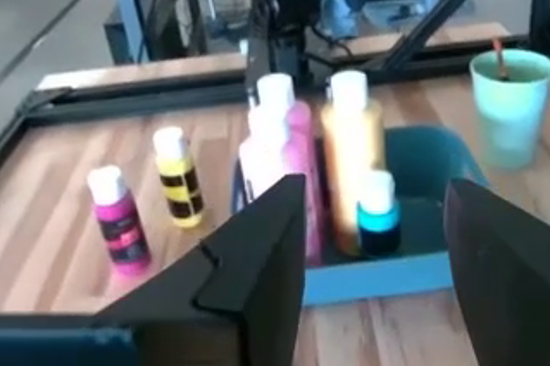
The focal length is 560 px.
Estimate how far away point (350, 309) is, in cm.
44.0
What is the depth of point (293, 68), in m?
0.756
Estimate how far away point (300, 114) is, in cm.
43.9
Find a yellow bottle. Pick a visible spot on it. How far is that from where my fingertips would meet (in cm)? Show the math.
Where the fingertips would meet: at (381, 212), depth ≈ 11.0 cm
Yellow bottle: at (350, 113), depth ≈ 42.5 cm
Ahead = object depth - fingertip depth = 42.5 - 11.0 = 31.5 cm
Right of the fingertips ≈ 0.6 cm
Down from the fingertips ≈ -2.0 cm
Total distance = √(ahead² + right² + down²) = √(31.5² + 0.6² + (-2.0)²) = 31.6 cm
